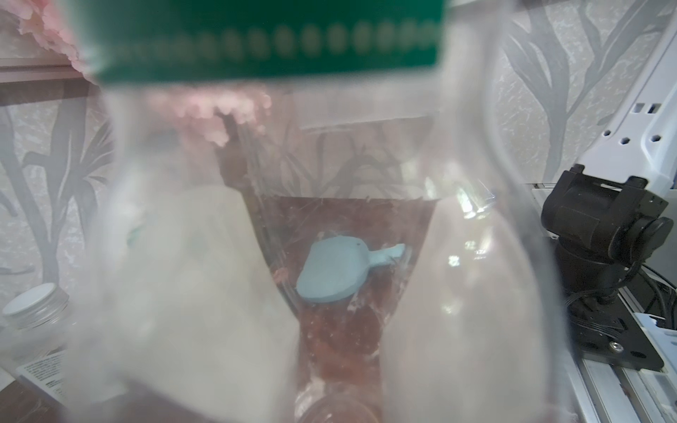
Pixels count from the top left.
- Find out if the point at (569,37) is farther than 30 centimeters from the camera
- yes
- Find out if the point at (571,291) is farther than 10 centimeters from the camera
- yes
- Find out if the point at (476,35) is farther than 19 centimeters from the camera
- yes
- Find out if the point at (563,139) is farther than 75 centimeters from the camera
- no
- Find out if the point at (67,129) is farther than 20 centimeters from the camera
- yes
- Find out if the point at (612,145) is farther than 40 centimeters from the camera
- no
